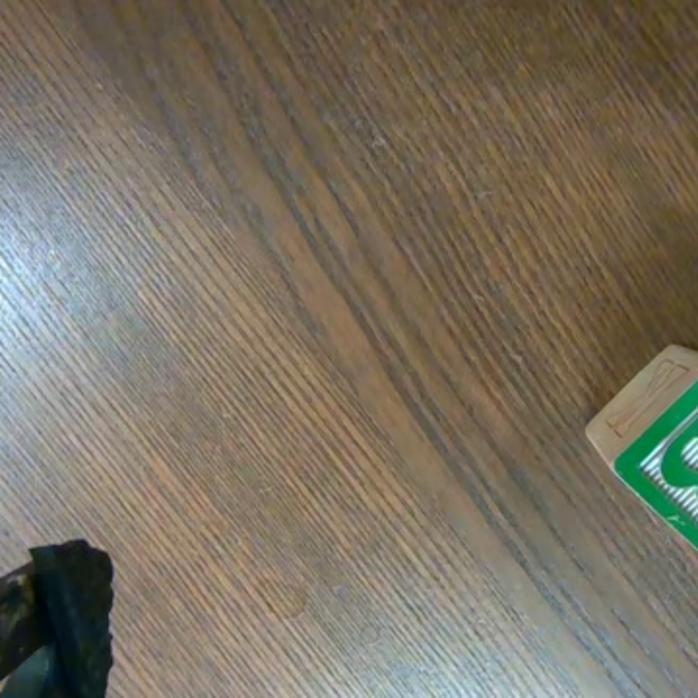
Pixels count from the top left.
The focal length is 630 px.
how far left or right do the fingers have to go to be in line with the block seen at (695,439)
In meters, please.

0.05 m right

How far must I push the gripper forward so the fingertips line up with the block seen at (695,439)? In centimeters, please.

~3 cm

